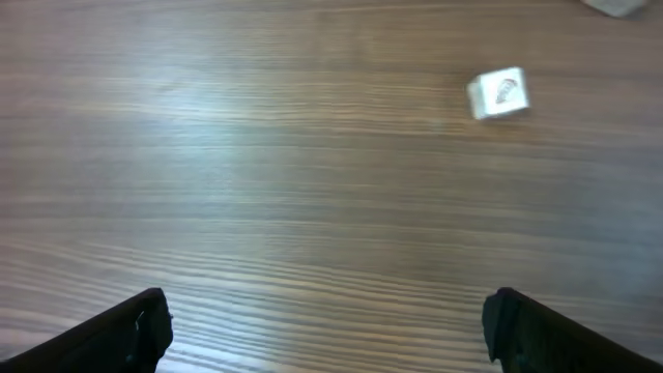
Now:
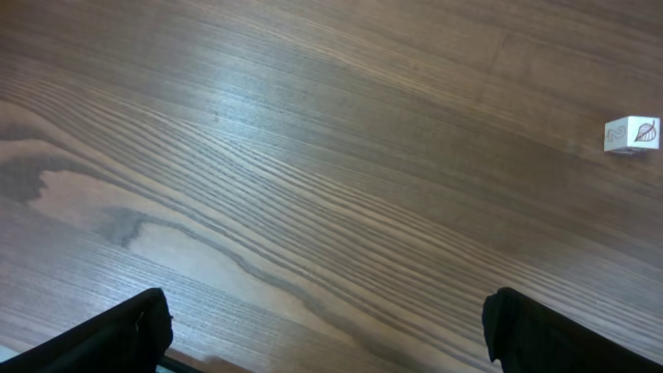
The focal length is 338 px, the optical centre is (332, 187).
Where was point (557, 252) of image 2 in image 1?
[451, 257]
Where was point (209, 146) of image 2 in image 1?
[45, 254]
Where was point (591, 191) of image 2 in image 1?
[472, 172]
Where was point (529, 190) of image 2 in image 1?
[399, 194]
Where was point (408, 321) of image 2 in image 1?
out of view
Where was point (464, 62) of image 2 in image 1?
[282, 66]
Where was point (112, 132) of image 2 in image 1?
out of view
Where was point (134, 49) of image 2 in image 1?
out of view
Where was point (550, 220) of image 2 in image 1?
[433, 222]
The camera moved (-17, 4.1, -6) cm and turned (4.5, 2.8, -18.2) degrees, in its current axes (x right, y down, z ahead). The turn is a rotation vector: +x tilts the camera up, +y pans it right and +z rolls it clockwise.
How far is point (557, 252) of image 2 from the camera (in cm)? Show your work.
In image 1: (451, 257)
Lens distortion: small
Corrected for the turn = (451, 257) rotated by (-4.5, -2.8, 18.2) degrees = (403, 315)
Parallax in x = 403 − 557 = -154 px
Pixels from centre = 403 − 332 = 71 px
Depth = (focal length × move right − pixels from centre × move ahead) ÷ parallax = (338 × (-17) − 71 × (-6)) ÷ (-154) = (-5746 − (-426)) ÷ (-154) = -5320 ÷ (-154) = 34.5 cm
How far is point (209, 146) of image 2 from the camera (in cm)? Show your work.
In image 1: (45, 254)
Lens distortion: small
Corrected for the turn = (45, 254) rotated by (-4.5, -2.8, 18.2) degrees = (2, 184)
Parallax in x = 2 − 209 = -207 px
Pixels from centre = 2 − 332 = -330 px
Depth = (focal length × move right − pixels from centre × move ahead) ÷ parallax = (338 × (-17) − (-330) × (-6)) ÷ (-207) = (-5746 − 1980) ÷ (-207) = -7726 ÷ (-207) = 37.3 cm
